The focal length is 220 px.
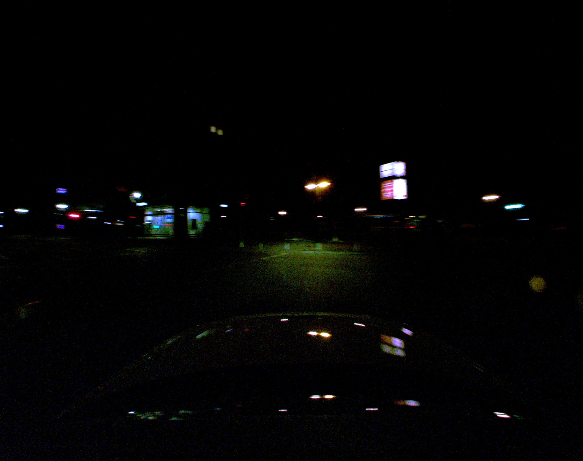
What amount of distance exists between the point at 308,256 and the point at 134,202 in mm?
25540

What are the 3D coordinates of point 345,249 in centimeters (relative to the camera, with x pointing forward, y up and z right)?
(1107, -93, 271)

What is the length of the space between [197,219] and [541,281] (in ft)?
88.9

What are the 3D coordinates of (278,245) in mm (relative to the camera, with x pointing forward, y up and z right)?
(14059, -943, -777)

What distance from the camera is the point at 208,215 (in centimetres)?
2724

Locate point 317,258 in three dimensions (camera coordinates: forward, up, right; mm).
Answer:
(9666, -1177, 1155)

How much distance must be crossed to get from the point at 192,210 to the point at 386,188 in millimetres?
22175

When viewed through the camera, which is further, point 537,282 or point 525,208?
point 525,208

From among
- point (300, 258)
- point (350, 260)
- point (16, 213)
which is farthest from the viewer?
point (16, 213)

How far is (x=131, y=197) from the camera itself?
26.8m

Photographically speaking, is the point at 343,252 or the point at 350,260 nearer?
the point at 350,260

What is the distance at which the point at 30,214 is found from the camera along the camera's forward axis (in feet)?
187

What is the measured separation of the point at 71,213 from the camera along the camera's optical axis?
38.9 m

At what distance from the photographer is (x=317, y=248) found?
472 inches

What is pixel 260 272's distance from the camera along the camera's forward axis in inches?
274

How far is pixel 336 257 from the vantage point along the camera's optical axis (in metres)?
9.82

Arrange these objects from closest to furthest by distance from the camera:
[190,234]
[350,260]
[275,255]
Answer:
[350,260], [275,255], [190,234]

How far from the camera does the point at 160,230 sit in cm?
2871

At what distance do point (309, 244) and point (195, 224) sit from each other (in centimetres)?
1697

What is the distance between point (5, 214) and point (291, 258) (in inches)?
3109

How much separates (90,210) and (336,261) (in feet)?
128

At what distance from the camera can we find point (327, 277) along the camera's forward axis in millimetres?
6306

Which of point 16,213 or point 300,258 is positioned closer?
point 300,258
